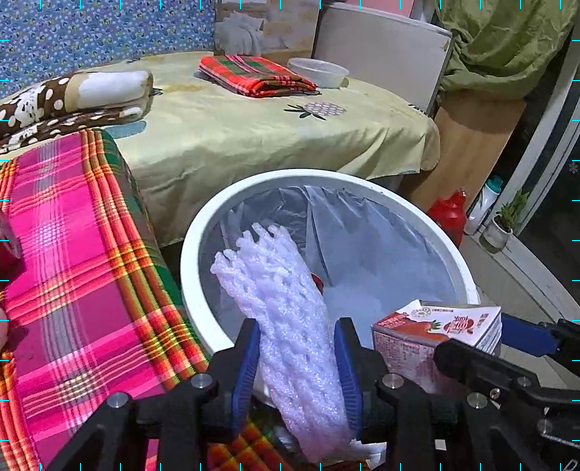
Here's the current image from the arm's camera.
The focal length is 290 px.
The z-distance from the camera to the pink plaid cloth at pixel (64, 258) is 168 millimetres.
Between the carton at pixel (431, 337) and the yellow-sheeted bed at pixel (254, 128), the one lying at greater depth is the yellow-sheeted bed.
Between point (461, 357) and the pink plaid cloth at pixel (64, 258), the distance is 260 millimetres.
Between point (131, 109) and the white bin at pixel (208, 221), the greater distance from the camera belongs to point (131, 109).
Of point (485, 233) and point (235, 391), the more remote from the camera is point (485, 233).
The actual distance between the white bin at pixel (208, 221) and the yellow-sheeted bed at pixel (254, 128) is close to 398 millimetres.
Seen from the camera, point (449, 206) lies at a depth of 871 millimetres.
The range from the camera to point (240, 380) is 79 millimetres.
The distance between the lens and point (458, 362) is 104 millimetres.
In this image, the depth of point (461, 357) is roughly 103 millimetres.
